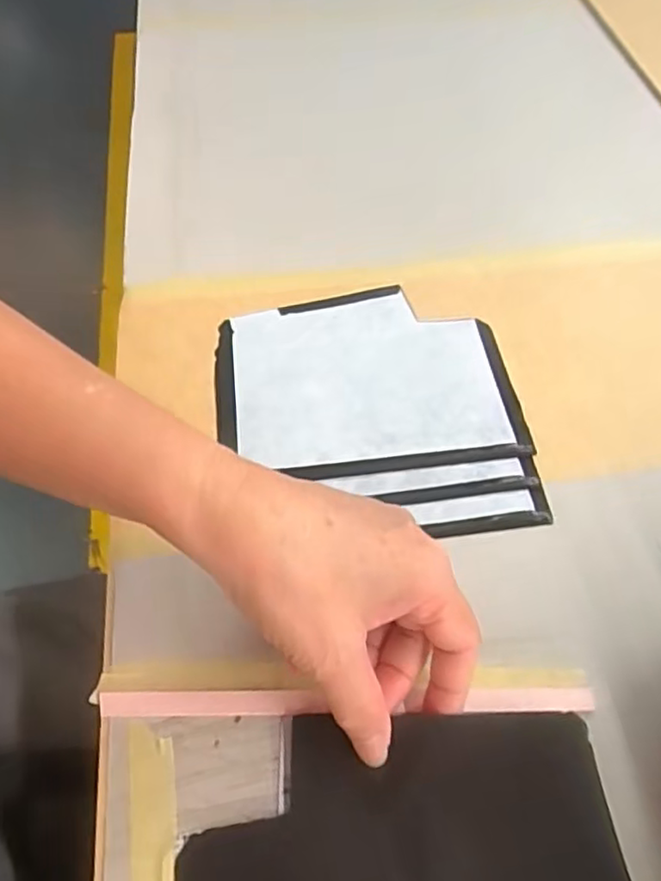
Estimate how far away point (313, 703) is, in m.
0.275
